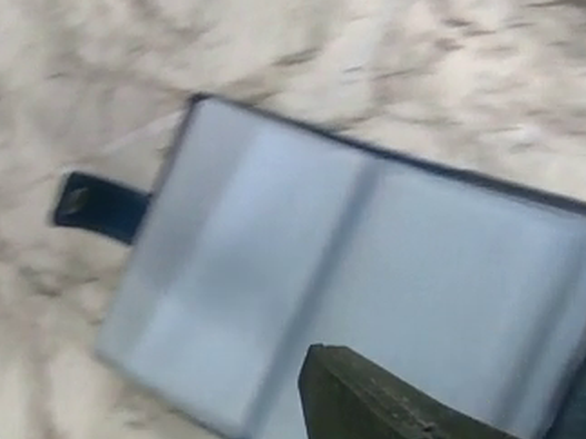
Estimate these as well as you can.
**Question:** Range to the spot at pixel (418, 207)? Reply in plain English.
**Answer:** It's 231 mm away.

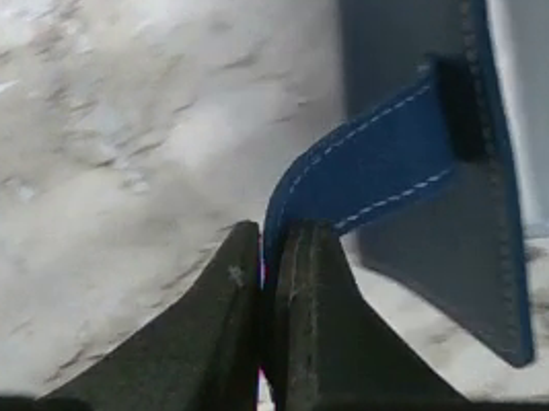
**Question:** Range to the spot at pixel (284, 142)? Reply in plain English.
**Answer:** It's 238 mm away.

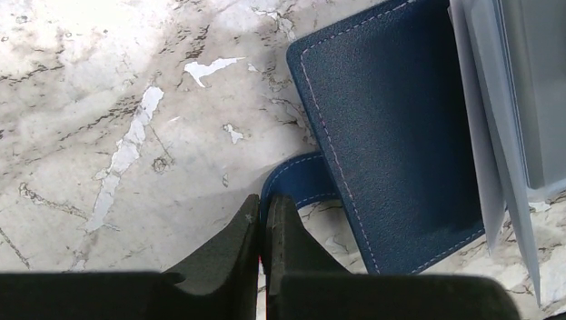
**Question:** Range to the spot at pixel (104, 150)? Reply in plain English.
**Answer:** It's 144 mm away.

